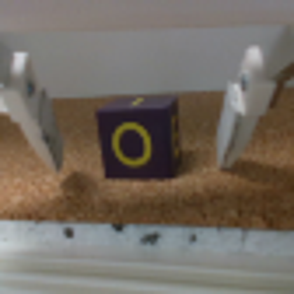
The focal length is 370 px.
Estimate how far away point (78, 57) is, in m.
0.459
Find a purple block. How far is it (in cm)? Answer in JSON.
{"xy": [138, 134], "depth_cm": 17.7}
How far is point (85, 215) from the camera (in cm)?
15.3
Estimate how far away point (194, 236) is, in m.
0.141
